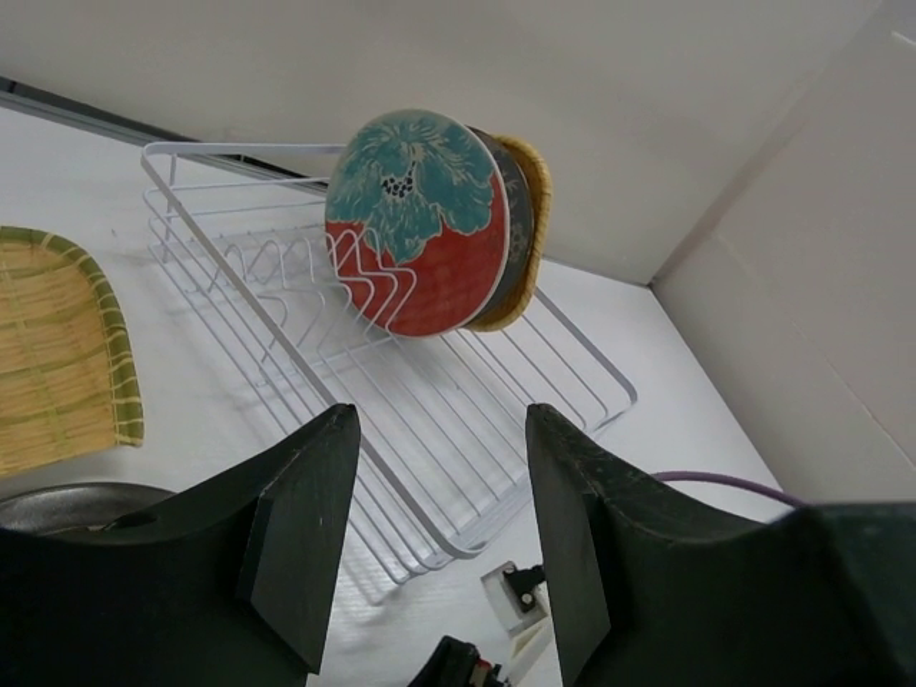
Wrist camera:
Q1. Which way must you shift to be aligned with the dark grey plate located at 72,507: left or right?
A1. Left

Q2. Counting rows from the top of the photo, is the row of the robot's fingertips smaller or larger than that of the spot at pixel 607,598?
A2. Smaller

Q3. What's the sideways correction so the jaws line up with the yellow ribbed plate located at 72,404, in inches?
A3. Left by 9.9 in

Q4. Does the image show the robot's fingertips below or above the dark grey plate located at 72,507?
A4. Above

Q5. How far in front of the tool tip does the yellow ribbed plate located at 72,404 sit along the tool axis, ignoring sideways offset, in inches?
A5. 4.9 in

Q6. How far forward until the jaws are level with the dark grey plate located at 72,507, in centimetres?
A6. 5.3 cm

